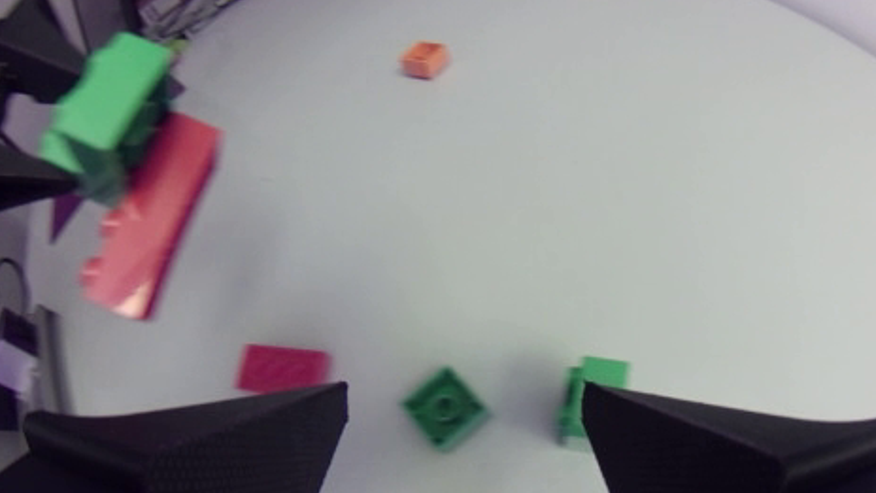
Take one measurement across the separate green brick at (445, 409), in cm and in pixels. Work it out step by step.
Actual span ≈ 3.2 cm
Endpoints: (422, 430), (469, 389)
Span in pixels = √((469 - 422)² + (430 - 389)²) = 62 px
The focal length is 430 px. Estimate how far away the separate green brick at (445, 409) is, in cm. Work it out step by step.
Depth = focal length × actual span / span in pixels = 430 × 3.2 / 62 = 22.2 cm
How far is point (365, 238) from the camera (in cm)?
28.9
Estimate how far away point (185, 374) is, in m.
0.268
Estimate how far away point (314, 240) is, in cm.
29.8
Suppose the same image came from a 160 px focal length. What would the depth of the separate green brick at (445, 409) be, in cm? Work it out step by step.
Depth = focal length × actual span / span in pixels = 160 × 3.2 / 62 = 8.3 cm
